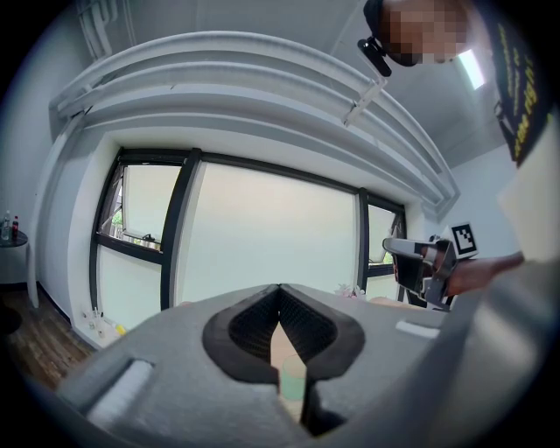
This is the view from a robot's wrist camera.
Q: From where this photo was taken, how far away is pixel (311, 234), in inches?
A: 44.9 in.
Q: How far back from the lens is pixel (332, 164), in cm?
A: 100.0 cm.
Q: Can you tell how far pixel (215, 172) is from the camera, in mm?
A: 1026 mm.
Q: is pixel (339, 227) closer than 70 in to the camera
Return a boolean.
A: True
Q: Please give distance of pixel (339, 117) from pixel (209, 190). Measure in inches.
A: 44.6 in.
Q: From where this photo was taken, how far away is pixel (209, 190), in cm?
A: 99.2 cm.
